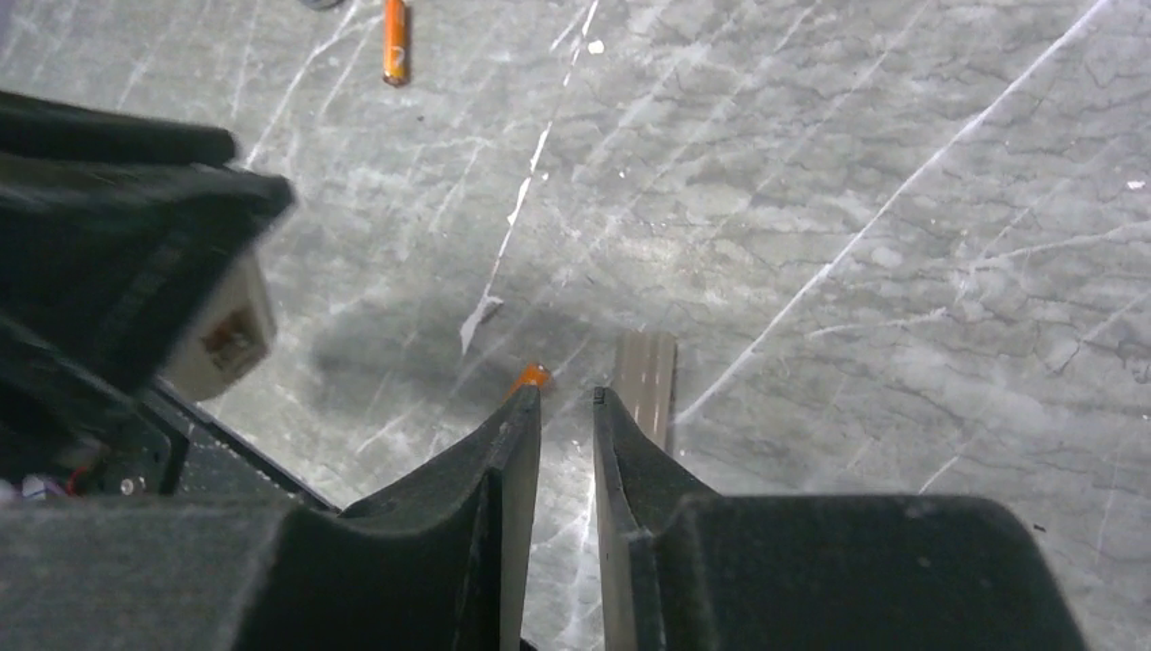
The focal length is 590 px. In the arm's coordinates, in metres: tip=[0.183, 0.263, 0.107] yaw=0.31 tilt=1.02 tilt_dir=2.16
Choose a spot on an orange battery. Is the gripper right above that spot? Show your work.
Orange battery: pixel (397, 75)
Going straight down, the gripper lands at: (671, 389)
Error right in the picture ≈ -0.139 m
Error up in the picture ≈ 0.157 m
Picture right, in the arm's axes = (cos(yaw), sin(yaw)) = (cos(0.31), sin(0.31)) = (0.952, 0.305)
Picture up, in the arm's axes = (-sin(yaw), cos(yaw)) = (-0.305, 0.952)
Move = error right × picture right + error up × picture up = -0.139 × (0.952, 0.305) + 0.157 × (-0.305, 0.952) = (-0.180, 0.107) m
Target = tip + move = (0.183, 0.263) + (-0.180, 0.107) = (0.003, 0.370) m
Distance to move = √((-0.180)² + 0.107²) = 0.209 m
Lined up (within 0.02 m)? 0.209 ≥ 0.02, so no
